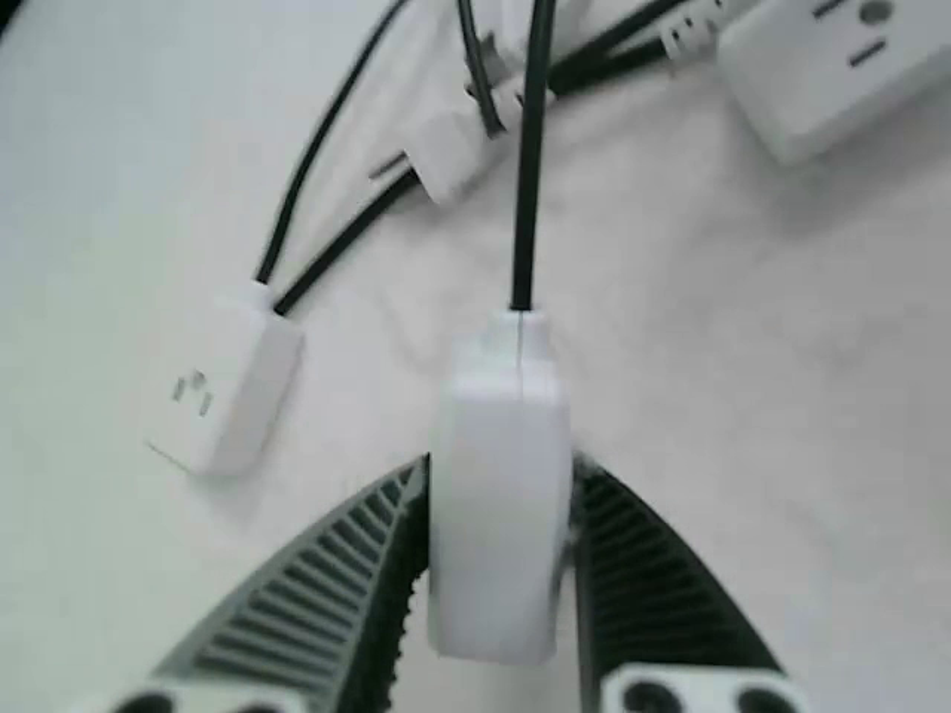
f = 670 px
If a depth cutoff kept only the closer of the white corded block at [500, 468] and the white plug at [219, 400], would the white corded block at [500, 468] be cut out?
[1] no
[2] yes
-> [1] no
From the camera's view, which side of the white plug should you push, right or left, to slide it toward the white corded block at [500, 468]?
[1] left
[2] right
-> [1] left
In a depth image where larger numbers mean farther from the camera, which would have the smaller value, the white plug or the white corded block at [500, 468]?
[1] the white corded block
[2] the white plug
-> [1] the white corded block
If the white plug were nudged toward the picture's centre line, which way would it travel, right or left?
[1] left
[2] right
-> [2] right
